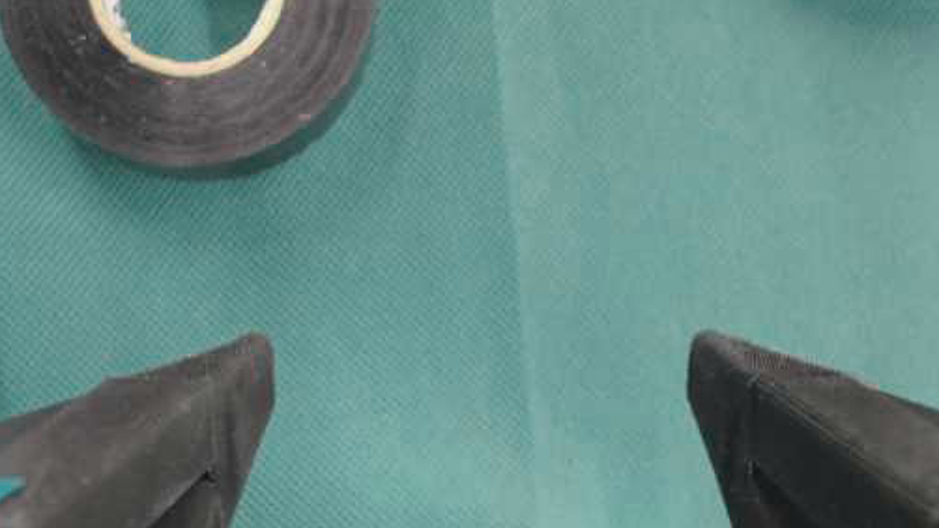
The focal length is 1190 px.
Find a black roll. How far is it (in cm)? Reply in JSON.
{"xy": [242, 103], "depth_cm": 22.0}
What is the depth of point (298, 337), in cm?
23.8
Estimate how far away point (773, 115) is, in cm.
24.7
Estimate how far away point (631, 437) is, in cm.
24.1
